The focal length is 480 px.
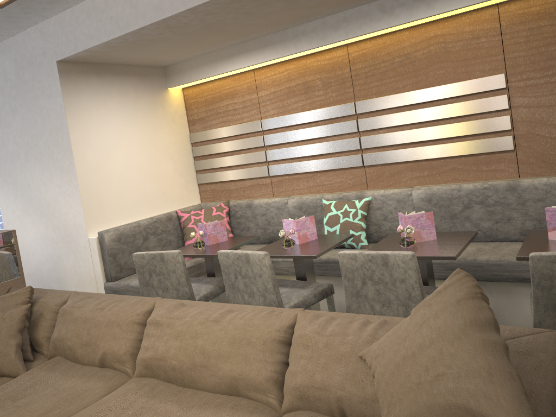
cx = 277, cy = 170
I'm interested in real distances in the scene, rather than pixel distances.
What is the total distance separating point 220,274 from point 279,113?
1.46m

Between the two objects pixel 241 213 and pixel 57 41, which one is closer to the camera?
pixel 57 41

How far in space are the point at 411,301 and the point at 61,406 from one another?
1.52 metres

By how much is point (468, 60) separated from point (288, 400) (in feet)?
8.29

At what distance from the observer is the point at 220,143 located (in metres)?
4.50

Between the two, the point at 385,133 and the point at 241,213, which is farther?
the point at 241,213

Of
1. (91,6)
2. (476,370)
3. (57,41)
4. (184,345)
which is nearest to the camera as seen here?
(476,370)

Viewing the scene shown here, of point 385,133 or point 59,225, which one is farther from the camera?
point 59,225

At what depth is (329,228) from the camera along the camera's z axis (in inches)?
142

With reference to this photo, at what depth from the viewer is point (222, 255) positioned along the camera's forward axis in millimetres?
2708

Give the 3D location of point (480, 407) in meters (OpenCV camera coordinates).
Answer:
(0.45, 0.53, 1.07)

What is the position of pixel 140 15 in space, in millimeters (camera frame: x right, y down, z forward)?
(-879, -992, 3066)

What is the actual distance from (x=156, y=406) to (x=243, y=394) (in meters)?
0.35

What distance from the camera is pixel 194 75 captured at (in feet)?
14.2

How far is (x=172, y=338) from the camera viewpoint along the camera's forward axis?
6.51 ft

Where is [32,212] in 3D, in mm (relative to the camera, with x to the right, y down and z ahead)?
(-2096, 352, 4094)

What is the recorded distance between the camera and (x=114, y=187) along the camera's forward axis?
13.0 feet

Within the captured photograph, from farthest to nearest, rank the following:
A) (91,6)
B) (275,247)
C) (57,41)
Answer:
(57,41) → (91,6) → (275,247)

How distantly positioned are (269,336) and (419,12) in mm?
2383

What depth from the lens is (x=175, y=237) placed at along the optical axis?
420cm

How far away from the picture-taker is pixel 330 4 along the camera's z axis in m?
3.23

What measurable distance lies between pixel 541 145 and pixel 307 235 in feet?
5.25

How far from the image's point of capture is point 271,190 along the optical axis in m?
4.27
